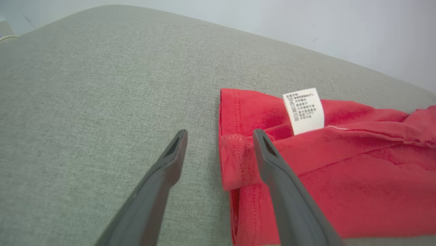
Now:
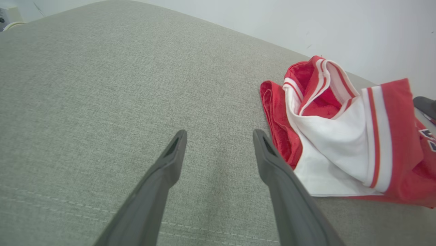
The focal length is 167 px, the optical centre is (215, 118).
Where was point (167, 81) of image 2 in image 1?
[163, 105]
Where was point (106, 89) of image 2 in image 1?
[90, 123]
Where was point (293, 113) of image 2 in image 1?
moved
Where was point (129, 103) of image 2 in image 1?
[119, 140]
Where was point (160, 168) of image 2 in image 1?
on the gripper
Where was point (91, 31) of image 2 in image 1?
[74, 48]
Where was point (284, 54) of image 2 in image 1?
[294, 54]
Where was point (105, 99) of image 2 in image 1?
[90, 137]
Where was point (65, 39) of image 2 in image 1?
[44, 61]
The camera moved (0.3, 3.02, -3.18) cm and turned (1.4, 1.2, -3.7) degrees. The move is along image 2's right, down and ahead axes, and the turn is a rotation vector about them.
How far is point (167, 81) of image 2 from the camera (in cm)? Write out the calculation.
Match in image 1: (163, 105)
Lens distortion: small
Corrected for the turn = (163, 105) rotated by (-1.4, -1.2, 3.7) degrees = (160, 106)
Disparity in y = 106 - 81 = 25 px
Pixels from centre = 106 - 118 = -12 px
Depth = (focal length * move down - pixels from centre * move ahead) / disparity = (167 * 3.02 - (-12) * (-3.18)) / 25 = (504.34 - 38.16) / 25 = 466.18 / 25 = 18.6 cm
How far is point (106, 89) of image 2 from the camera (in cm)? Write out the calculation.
Match in image 1: (90, 123)
Lens distortion: small
Corrected for the turn = (90, 123) rotated by (-1.4, -1.2, 3.7) degrees = (84, 119)
Disparity in y = 119 - 89 = 30 px
Pixels from centre = 119 - 118 = 1 px
Depth = (focal length * move down - pixels from centre * move ahead) / disparity = (167 * 3.02 - 1 * (-3.18)) / 30 = (504.34 - (-3.18)) / 30 = 507.52 / 30 = 16.9 cm
